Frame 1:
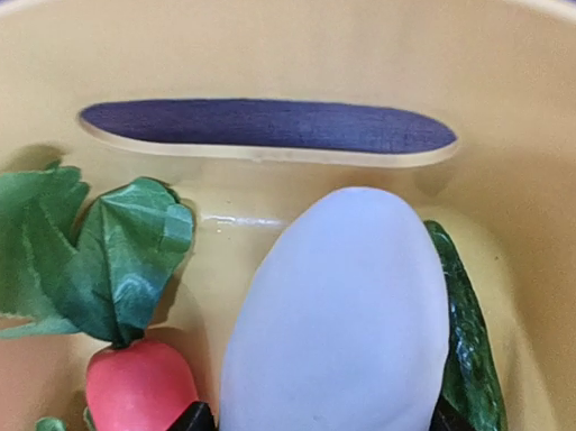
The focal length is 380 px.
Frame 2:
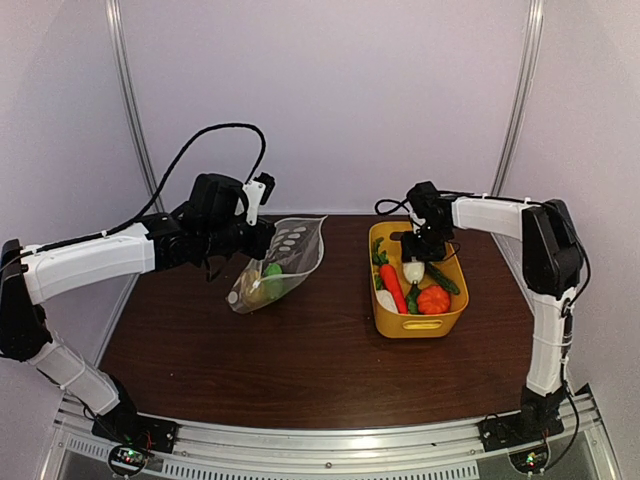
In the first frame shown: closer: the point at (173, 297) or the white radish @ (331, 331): the white radish @ (331, 331)
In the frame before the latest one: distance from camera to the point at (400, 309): 2.9 inches
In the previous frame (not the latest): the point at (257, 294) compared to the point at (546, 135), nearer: the point at (546, 135)
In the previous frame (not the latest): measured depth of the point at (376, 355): 2.8 inches
